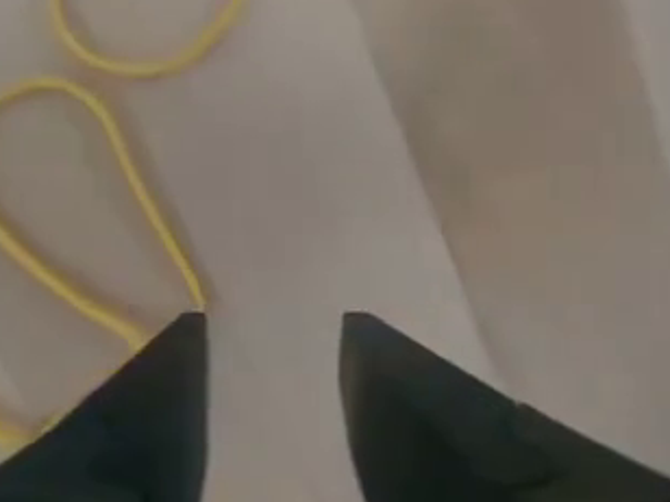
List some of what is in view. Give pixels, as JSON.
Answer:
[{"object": "thin floppy yellow rubber band", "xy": [72, 209]}]

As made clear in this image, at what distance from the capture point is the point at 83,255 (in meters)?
0.131

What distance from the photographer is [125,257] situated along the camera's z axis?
133mm

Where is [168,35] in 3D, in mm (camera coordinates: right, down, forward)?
(-30, -39, 124)

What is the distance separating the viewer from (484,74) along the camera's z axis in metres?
0.141

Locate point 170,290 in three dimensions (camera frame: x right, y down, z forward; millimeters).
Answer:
(-33, 8, 137)

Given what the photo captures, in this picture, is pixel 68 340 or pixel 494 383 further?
pixel 494 383

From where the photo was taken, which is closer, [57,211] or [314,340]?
[57,211]

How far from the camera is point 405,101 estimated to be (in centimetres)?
13.9

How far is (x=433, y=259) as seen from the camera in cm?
15.0

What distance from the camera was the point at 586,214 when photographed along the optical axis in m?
0.155

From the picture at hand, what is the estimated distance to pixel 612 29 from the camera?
5.72 inches

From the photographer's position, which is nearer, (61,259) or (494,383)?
(61,259)

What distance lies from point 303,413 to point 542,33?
89 millimetres

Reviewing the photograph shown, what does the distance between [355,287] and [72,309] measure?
0.187 ft

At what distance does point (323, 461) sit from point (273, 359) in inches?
1.08

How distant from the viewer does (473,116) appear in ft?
0.469

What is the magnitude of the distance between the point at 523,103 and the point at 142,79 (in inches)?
2.88
